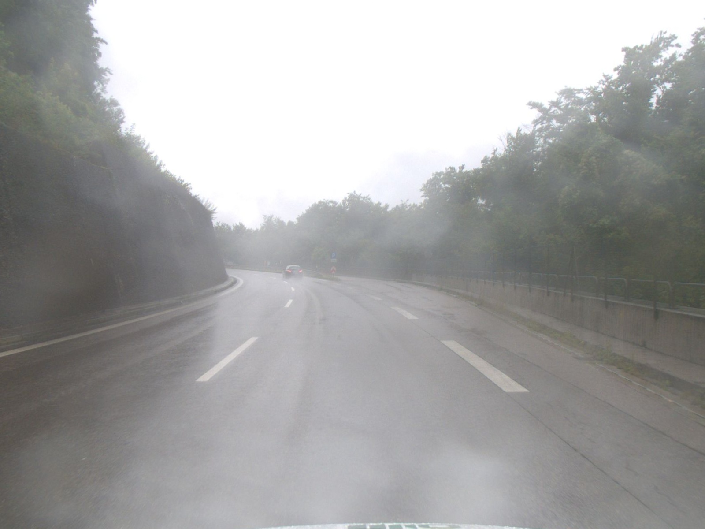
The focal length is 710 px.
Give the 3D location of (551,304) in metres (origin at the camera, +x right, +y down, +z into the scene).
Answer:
(5.54, 1.07, 19.67)

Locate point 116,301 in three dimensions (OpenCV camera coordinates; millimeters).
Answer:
(-7944, 1198, 24173)

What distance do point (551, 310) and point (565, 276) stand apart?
2196cm

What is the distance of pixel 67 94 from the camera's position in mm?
45243

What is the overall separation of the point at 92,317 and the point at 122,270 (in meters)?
6.69

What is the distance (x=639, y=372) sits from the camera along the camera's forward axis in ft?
32.5

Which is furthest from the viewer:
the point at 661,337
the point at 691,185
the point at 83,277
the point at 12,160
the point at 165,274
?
the point at 165,274

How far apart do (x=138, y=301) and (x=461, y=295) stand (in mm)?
16789

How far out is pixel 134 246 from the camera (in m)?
28.1

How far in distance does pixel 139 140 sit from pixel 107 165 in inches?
204

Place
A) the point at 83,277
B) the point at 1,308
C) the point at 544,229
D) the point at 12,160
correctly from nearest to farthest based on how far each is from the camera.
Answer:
the point at 1,308, the point at 12,160, the point at 83,277, the point at 544,229

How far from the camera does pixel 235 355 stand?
12.1 metres

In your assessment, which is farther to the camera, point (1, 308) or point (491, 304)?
point (491, 304)

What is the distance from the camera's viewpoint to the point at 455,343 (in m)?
13.9

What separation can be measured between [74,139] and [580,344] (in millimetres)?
20664

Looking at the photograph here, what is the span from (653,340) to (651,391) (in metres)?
3.47

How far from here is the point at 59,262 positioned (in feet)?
65.2

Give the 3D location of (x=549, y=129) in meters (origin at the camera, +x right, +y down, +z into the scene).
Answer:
(16.99, -11.08, 60.93)

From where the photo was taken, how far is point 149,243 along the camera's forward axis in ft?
102

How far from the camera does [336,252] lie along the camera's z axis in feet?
242

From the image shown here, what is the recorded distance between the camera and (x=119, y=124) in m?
32.1

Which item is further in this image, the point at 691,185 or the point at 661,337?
the point at 691,185

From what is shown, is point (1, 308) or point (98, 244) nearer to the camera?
point (1, 308)
